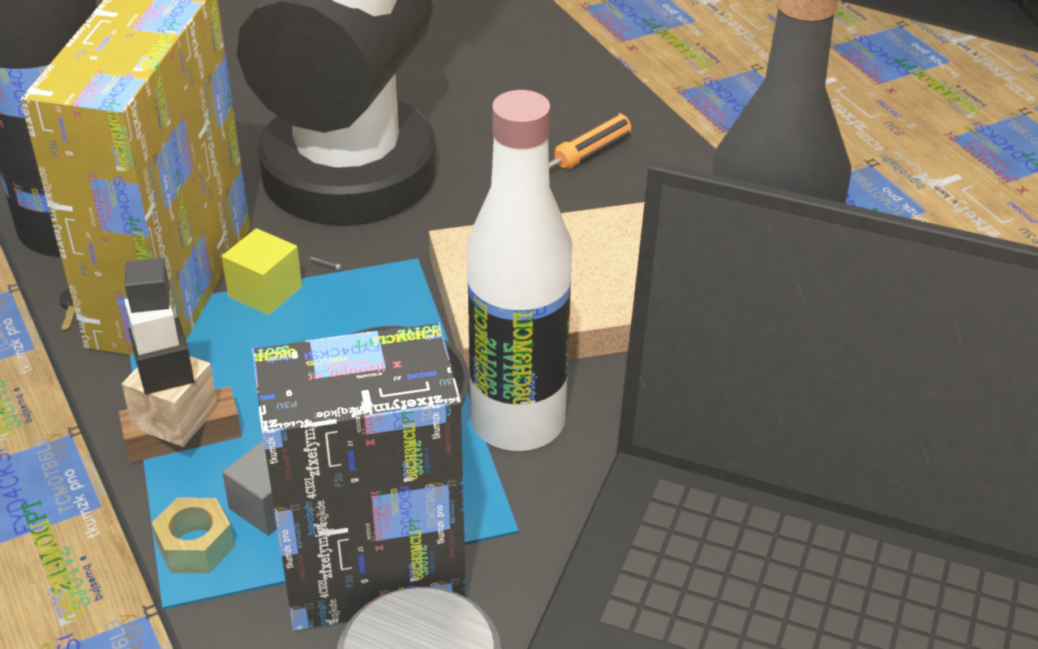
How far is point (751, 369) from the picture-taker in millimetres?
817

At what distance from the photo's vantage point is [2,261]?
2.03 m

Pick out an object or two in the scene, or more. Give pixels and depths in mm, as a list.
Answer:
- nut (189, 521): 843 mm
- box (139, 158): 857 mm

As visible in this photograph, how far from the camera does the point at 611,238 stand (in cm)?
102.0

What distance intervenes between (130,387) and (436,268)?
24.3cm

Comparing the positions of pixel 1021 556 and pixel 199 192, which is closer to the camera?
pixel 1021 556

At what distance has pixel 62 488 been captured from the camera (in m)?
1.72

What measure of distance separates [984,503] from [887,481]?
0.05m

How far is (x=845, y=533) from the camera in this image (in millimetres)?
840

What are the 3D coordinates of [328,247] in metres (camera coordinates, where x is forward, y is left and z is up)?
(1.051, 0.137, 0.056)

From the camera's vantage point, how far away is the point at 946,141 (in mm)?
2267

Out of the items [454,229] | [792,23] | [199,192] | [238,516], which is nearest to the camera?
[792,23]

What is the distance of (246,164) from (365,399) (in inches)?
18.34

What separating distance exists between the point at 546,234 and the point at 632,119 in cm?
39.8

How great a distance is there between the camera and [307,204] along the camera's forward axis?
1.06m

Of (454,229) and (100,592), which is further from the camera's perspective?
(100,592)

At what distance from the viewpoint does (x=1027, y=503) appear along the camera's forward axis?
2.622 ft

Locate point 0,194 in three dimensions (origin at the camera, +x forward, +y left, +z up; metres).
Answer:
(1.095, 0.388, 0.097)
